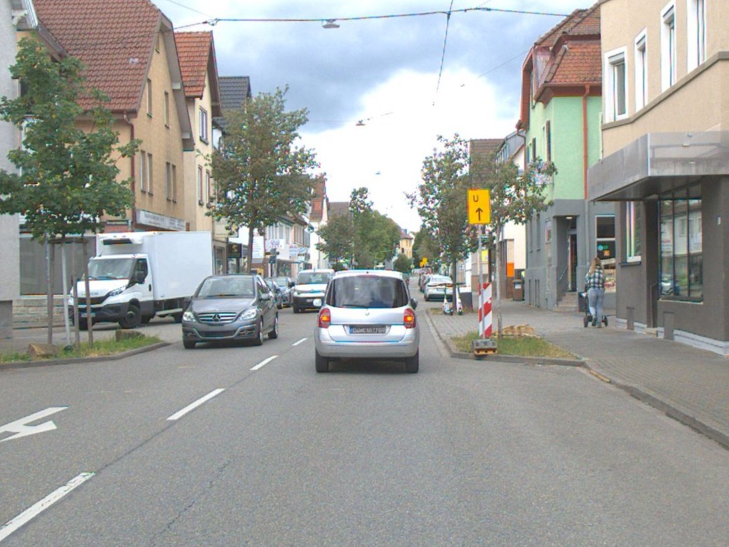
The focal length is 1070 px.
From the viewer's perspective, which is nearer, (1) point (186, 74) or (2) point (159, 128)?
(2) point (159, 128)

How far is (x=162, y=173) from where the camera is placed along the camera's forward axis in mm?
45276

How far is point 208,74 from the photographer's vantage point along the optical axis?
56.2 metres

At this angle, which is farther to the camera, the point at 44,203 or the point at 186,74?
the point at 186,74

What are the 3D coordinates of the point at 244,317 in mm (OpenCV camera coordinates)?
(-2715, 947, 24297)

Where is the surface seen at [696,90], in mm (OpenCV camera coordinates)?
(6178, -3239, 19890)

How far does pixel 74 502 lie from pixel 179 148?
42524 millimetres

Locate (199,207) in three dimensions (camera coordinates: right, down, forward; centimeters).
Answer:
(-816, -314, 5331)

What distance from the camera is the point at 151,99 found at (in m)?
43.8

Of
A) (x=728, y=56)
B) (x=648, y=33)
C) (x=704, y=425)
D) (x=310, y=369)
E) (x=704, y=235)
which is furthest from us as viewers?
(x=648, y=33)

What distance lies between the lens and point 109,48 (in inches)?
1672

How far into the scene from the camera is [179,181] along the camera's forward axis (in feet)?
159

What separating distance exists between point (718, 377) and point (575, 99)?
26.4 meters

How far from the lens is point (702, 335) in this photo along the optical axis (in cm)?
1966

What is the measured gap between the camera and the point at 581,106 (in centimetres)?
3978

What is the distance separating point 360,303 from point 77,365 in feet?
19.7

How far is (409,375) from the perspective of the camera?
16291 millimetres

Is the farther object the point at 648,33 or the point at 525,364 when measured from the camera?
the point at 648,33

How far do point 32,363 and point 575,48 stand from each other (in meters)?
26.6

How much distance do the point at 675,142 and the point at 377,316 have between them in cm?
615

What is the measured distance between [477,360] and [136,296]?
17276mm

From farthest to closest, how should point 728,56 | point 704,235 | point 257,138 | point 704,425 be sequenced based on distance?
point 257,138, point 704,235, point 728,56, point 704,425

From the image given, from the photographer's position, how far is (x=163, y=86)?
4583cm
